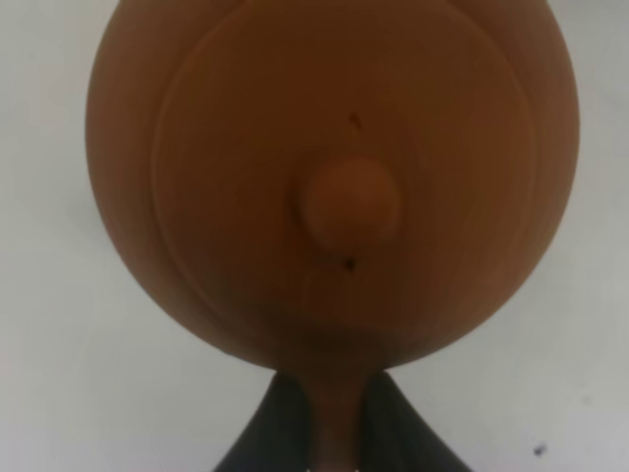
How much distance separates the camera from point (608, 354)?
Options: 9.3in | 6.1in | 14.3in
9.3in
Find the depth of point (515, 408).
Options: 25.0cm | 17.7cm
25.0cm
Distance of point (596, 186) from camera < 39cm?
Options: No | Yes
Yes
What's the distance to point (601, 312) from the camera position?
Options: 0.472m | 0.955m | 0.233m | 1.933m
0.233m
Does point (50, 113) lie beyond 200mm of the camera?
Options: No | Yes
Yes
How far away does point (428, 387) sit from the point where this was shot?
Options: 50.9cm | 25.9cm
25.9cm
